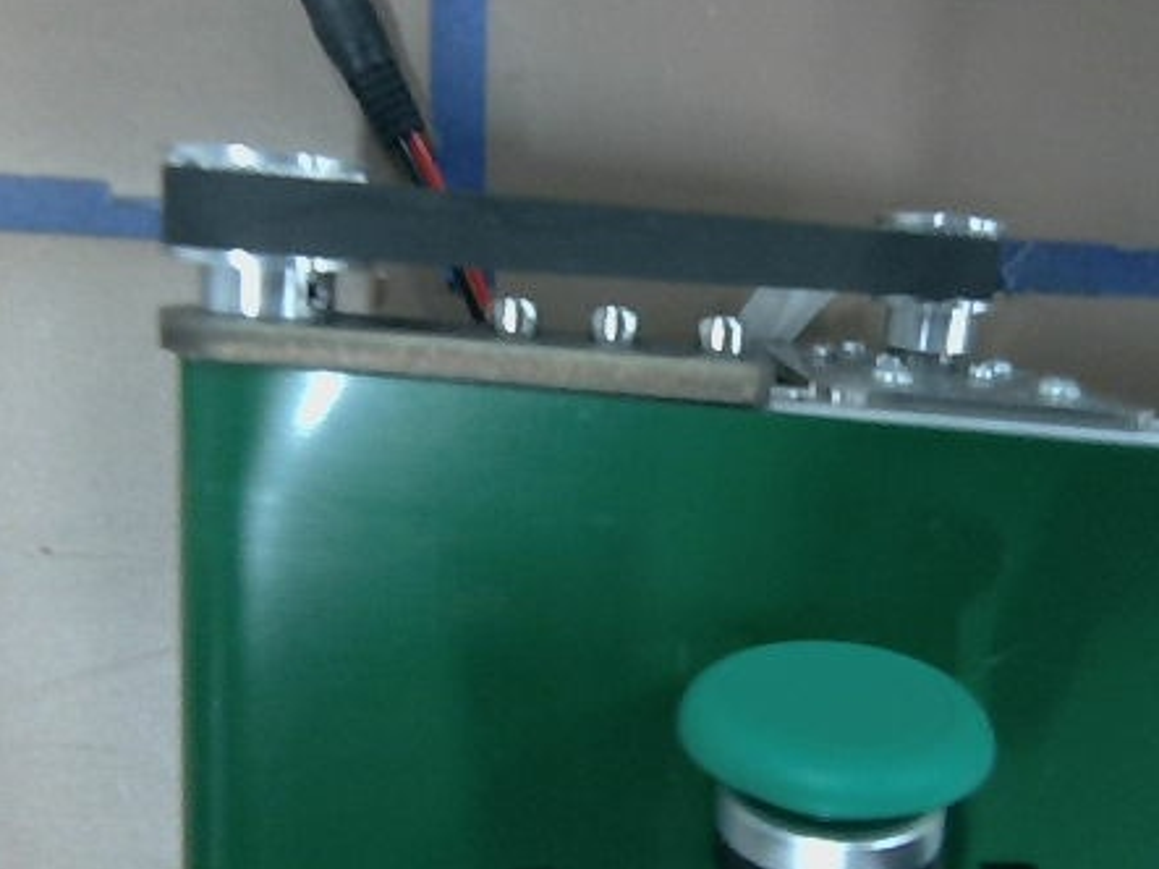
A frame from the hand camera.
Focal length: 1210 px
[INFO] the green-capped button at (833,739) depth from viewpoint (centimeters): 15
